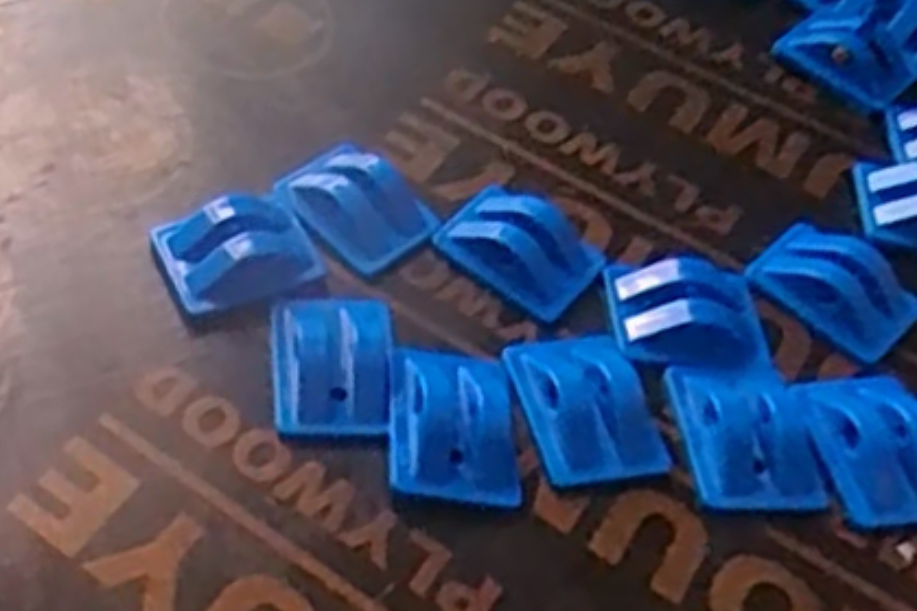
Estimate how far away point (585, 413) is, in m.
0.34
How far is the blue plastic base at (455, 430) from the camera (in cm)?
33.6
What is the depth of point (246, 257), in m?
0.36
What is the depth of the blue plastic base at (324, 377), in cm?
34.5
